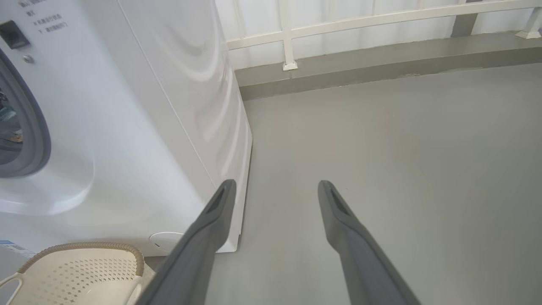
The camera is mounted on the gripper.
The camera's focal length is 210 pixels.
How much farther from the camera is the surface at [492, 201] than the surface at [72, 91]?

~20.4 centimetres

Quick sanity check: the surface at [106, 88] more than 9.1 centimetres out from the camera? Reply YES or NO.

YES

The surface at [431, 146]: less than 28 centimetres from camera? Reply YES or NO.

NO

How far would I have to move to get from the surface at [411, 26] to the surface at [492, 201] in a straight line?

~86.7 centimetres

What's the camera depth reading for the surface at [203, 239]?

~6.7 centimetres

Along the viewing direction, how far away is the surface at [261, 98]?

~92.9 centimetres

